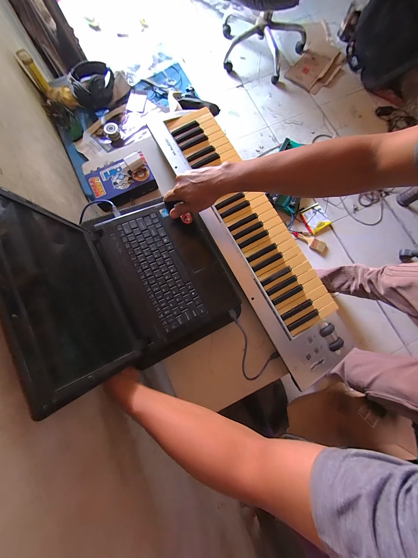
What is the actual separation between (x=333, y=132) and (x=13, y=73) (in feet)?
5.48

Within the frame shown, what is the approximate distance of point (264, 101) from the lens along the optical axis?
1.36m

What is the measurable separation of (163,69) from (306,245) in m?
1.10

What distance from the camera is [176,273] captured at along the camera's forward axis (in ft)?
1.39

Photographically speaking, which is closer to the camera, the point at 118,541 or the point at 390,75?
the point at 118,541

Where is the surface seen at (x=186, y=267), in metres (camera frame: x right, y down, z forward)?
(-0.051, -0.026, 0.430)

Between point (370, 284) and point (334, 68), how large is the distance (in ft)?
5.57

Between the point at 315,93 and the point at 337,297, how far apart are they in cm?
144.5

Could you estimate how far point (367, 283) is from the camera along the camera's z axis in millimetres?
674

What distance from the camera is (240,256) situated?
0.48 meters

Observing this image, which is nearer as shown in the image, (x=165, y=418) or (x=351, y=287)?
(x=165, y=418)

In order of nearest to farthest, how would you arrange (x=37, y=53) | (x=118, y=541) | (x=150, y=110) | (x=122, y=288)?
(x=118, y=541) < (x=122, y=288) < (x=150, y=110) < (x=37, y=53)

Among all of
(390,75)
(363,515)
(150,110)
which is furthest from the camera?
(390,75)

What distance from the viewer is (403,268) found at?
0.59 m

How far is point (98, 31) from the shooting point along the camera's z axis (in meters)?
1.42

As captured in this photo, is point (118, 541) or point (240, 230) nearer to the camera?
point (118, 541)

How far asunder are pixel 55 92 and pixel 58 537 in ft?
4.09

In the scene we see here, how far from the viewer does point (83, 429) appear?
26.6 cm

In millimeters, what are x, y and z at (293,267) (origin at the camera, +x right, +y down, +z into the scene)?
(212, -29, 487)

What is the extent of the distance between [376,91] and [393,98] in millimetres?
118

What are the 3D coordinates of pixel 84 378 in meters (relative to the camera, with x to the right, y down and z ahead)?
(-0.152, 0.121, 0.238)

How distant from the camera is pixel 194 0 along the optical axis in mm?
1485

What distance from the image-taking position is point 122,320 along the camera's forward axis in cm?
37.8
